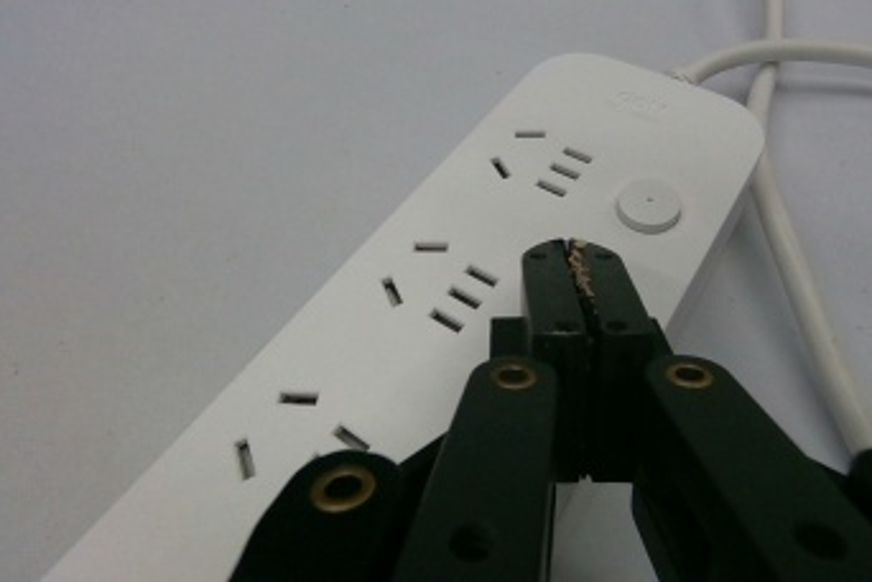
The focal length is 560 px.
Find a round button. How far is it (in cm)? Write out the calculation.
Location: (648, 205)
Opposite edges: (627, 185), (669, 227)
Span in the image = √((669 - 627)² + (227 - 185)²) = 59 px
Actual span ≈ 1.4 cm
Depth = focal length × actual span / span in the image = 560 × 1.4 / 59 = 13.3 cm
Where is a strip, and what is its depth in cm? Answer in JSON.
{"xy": [399, 325], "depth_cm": 11.3}
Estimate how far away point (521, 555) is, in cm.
4.8
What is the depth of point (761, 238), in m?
0.159
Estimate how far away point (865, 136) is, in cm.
18.1
